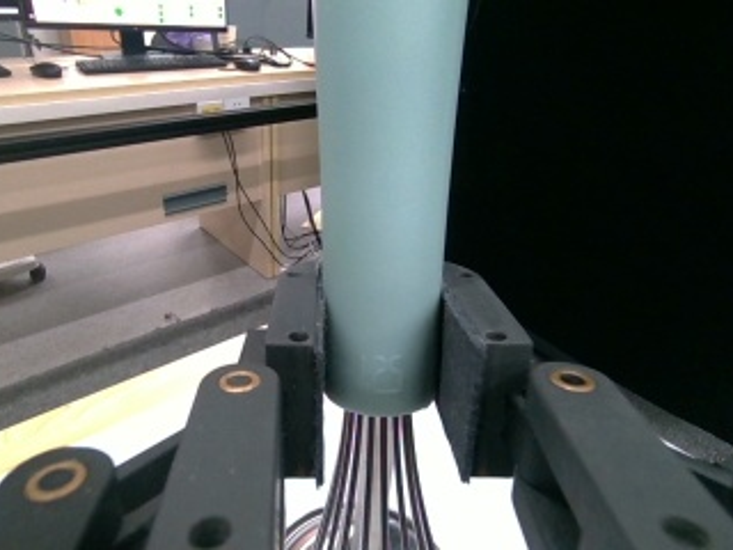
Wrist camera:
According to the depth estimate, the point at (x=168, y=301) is 177 centimetres from the camera.
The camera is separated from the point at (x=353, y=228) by 9 centimetres.
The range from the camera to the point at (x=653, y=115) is 91 centimetres.
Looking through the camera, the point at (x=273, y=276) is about 195 centimetres away.
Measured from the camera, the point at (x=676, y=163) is 91 centimetres away.
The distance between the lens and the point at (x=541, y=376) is 7 centimetres.
